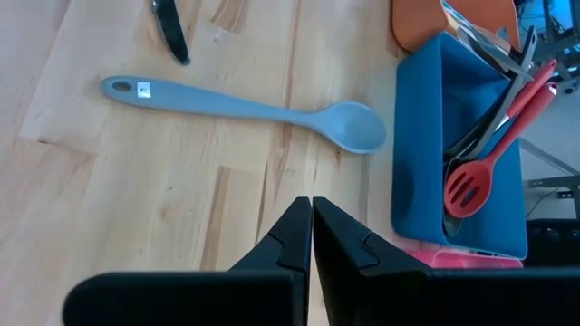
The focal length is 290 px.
Next: depth of the point at x=541, y=224 minus depth of the point at x=169, y=262. Give it in cm. No need to be exact. Spell it out.
One hundred ninety-nine centimetres
What's the straight distance from the point at x=198, y=225 over to the point at x=541, y=224 (cm)? No need to be exact. Spell it out.
Two hundred eighty-three centimetres
What is the distance between the camera and the point at x=389, y=66 (cm)? No need to be exact. Spell it out.
Forty centimetres
Please report the distance between the lens and the point at x=500, y=26. Give it in cm. No need to be exact. Spell it out.
Forty-seven centimetres
Camera-to-point at x=198, y=225 range (cm)? No need to be exact. Spell it out.
Twenty-three centimetres
Using depth, how far is the point at x=500, y=26 from the point at x=389, y=66 (cm)? No need to be exact. Spell it out.
Twenty-three centimetres
whats closer to the camera the point at x=478, y=173 or the point at x=64, y=227
The point at x=64, y=227
